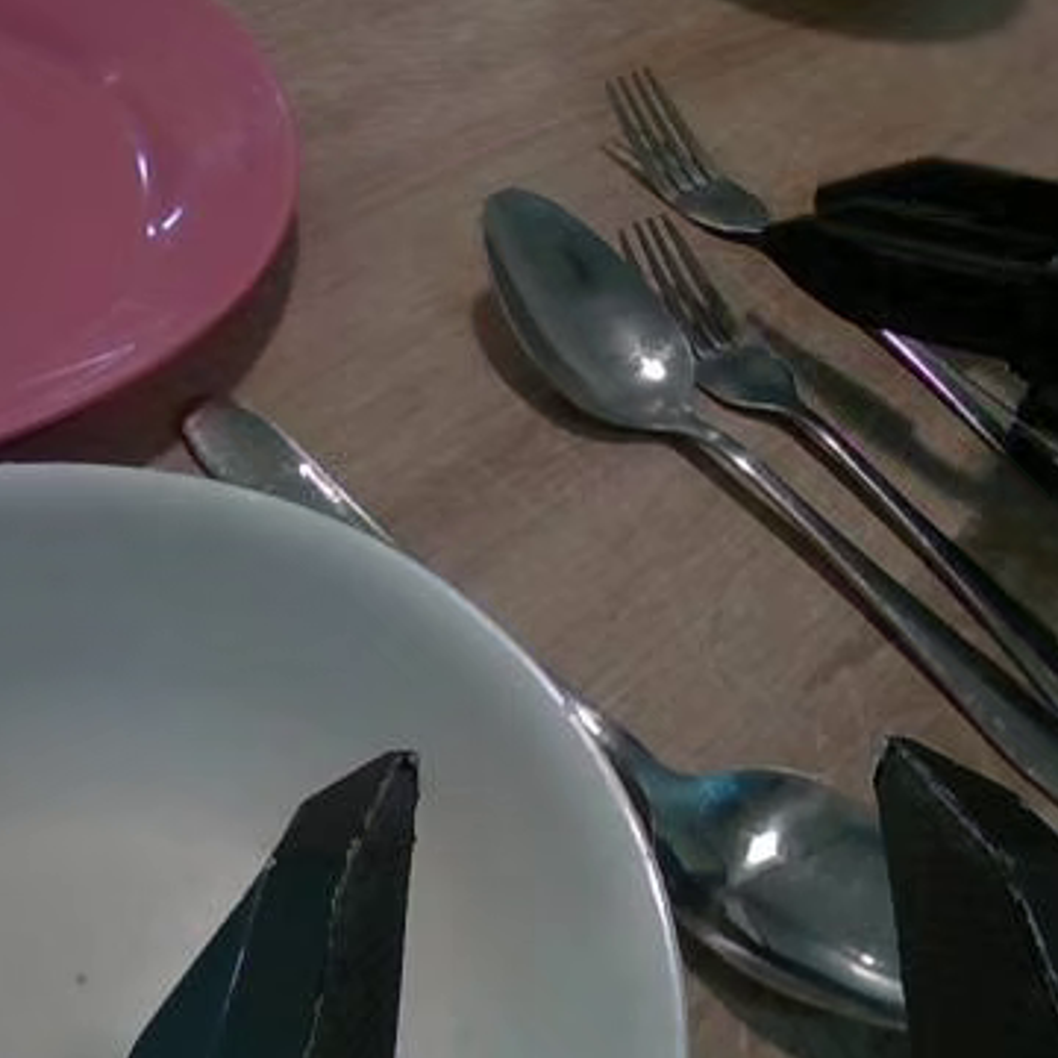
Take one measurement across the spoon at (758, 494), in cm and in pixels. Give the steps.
Physical size ≈ 18.1 cm
Edges: (486, 216), (1055, 798)
Apparent size = sqrt((1055 - 486)^2 + (798 - 216)^2) = 814 px
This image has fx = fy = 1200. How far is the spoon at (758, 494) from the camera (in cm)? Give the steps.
Depth = focal length * physical size / apparent size = 1200 * 18.1 / 814 = 26.7 cm
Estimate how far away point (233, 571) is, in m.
0.18
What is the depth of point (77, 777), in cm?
18.9
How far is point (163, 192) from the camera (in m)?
0.27
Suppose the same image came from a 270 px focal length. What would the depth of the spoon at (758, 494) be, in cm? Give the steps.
Depth = focal length * physical size / apparent size = 270 * 18.1 / 814 = 6.0 cm
